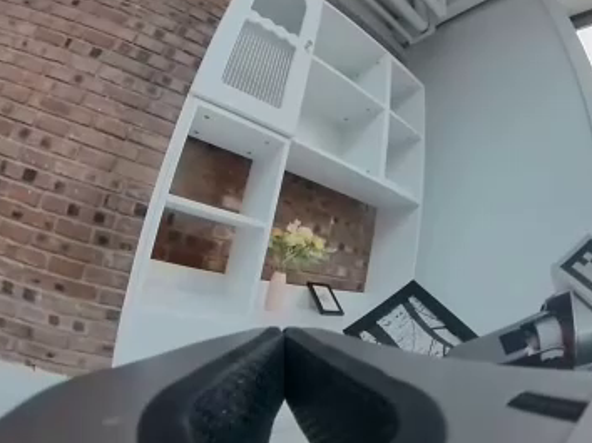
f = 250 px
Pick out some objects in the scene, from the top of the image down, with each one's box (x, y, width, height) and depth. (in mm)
- potted white flower: [266, 219, 67, 92]; 815 mm
- white counter: [114, 262, 274, 104]; 498 mm
- pink flower vase: [264, 271, 24, 40]; 770 mm
- black picture frame: [343, 281, 134, 75]; 221 mm
- small black photo frame: [306, 283, 38, 33]; 902 mm

